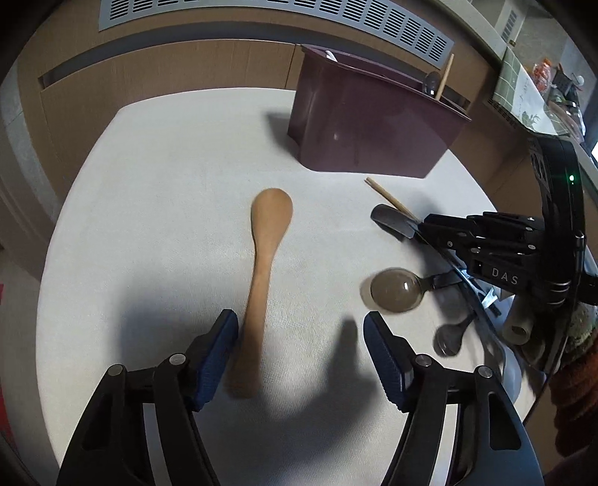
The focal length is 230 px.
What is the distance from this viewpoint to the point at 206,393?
0.068 m

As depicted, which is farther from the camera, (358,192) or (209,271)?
(358,192)

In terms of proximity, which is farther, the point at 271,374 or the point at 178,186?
the point at 178,186

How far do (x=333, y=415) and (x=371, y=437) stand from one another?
3.1cm

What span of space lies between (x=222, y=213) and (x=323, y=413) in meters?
0.145

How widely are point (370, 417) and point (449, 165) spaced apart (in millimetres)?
390

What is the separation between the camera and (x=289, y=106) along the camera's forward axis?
0.273m

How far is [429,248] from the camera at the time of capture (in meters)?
0.189

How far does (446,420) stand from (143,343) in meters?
0.209

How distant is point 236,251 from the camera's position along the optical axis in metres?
0.144

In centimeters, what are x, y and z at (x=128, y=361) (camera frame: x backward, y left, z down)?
(-9.1, 9.5, 6.1)

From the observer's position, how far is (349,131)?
0.170 metres

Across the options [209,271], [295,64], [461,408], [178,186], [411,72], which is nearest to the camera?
[461,408]

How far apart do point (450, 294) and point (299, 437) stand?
16.3 cm

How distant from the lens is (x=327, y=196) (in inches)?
7.51

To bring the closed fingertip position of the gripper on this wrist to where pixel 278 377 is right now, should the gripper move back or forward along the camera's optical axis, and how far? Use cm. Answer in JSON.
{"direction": "back", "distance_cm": 2.0}

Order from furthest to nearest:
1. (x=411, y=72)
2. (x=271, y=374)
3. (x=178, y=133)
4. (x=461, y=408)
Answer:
1. (x=411, y=72)
2. (x=178, y=133)
3. (x=271, y=374)
4. (x=461, y=408)

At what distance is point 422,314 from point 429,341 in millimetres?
22

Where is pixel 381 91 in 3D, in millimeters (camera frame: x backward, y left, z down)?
(-136, -63, -124)

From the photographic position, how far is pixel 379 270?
0.162 m

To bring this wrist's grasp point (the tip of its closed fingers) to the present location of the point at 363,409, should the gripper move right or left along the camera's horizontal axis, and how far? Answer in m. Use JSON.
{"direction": "right", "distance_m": 0.037}

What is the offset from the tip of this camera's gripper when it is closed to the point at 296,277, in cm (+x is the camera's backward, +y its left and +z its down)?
(-1.4, 0.2, -1.9)

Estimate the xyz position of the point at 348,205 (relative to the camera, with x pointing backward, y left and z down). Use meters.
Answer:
(-0.191, -0.041, -0.040)

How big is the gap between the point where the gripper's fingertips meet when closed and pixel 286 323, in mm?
10

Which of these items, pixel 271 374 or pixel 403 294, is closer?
pixel 271 374

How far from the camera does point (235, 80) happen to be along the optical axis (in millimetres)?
267

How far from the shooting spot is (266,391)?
0.344ft
